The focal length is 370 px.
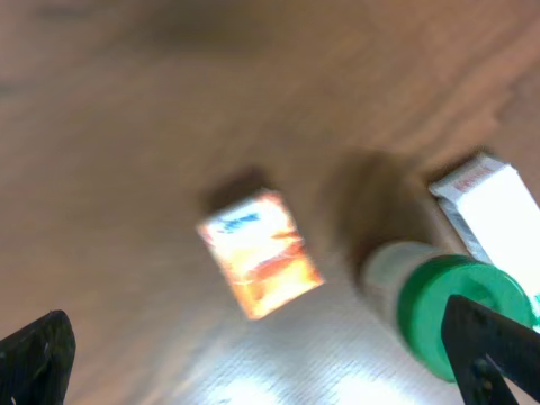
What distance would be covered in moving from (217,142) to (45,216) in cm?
14.0

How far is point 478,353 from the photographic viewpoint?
0.08 metres

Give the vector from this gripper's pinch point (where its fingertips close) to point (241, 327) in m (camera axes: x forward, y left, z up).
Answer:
(0.180, 0.016, -0.060)

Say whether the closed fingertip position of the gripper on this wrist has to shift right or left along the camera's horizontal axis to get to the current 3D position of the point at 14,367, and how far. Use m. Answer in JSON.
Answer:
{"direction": "left", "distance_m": 0.045}

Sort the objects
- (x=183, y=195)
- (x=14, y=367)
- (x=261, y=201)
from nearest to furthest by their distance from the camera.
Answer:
(x=14, y=367)
(x=261, y=201)
(x=183, y=195)

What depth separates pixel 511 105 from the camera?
284 millimetres

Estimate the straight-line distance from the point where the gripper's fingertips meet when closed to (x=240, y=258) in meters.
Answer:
0.15

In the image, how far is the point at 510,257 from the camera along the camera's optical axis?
25.7 centimetres

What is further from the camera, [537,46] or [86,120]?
[537,46]

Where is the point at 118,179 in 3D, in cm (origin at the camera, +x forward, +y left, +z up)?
(26.4, 11.2, 1.7)

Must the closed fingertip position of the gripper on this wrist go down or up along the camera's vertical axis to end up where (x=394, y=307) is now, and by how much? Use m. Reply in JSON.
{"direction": "down", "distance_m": 0.028}

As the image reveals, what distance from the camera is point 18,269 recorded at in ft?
0.85

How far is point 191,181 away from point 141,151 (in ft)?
0.14

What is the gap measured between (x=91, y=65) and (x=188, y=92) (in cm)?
7.4

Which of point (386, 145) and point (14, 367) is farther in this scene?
point (386, 145)

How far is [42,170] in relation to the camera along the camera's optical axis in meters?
0.26

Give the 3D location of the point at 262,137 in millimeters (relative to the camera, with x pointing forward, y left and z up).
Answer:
(271, 6, 48)

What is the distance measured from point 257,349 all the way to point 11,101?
0.26 m

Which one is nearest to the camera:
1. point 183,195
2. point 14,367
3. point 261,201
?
point 14,367

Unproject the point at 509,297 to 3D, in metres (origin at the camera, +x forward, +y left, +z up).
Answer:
(0.201, -0.128, -0.051)

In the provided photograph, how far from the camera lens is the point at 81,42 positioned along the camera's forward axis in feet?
0.85

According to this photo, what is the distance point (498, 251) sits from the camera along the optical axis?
25.7 centimetres

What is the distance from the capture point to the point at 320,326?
10.96 inches

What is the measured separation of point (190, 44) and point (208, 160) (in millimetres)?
87

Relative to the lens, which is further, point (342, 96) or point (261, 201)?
point (342, 96)

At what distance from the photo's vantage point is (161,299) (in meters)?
0.27

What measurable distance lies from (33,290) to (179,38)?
0.22 metres
